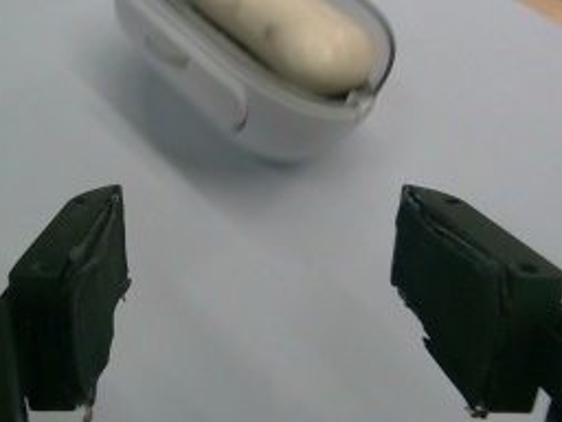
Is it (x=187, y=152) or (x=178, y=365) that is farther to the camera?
(x=187, y=152)

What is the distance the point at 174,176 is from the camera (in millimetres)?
215

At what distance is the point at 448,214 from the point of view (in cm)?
9.0

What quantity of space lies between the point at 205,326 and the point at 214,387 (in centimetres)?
2.3

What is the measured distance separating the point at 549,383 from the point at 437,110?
20.9cm

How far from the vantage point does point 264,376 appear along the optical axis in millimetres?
182

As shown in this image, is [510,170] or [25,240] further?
[510,170]

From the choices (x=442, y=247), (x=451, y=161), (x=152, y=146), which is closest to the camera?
(x=442, y=247)

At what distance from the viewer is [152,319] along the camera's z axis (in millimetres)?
183

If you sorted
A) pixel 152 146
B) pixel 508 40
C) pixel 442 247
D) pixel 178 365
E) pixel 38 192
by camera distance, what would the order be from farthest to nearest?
pixel 508 40 > pixel 152 146 > pixel 38 192 > pixel 178 365 > pixel 442 247

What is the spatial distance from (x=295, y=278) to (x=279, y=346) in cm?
2.9

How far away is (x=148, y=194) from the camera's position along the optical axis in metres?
0.209

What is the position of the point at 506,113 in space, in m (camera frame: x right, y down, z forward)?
(0.119, -0.053, 0.270)

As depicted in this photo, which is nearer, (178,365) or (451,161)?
(178,365)

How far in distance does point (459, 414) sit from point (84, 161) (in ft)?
0.609

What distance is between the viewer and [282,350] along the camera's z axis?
0.188 metres

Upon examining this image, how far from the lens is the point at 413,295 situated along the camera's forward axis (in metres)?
0.096

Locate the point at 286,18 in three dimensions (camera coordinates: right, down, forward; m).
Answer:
(0.002, -0.073, 0.180)

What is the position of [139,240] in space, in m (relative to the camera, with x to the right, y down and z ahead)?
(-0.060, 0.013, 0.197)

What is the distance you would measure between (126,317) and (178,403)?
38mm

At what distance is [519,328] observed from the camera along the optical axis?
0.075 meters

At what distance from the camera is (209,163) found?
0.727 ft

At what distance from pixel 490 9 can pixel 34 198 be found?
292 millimetres
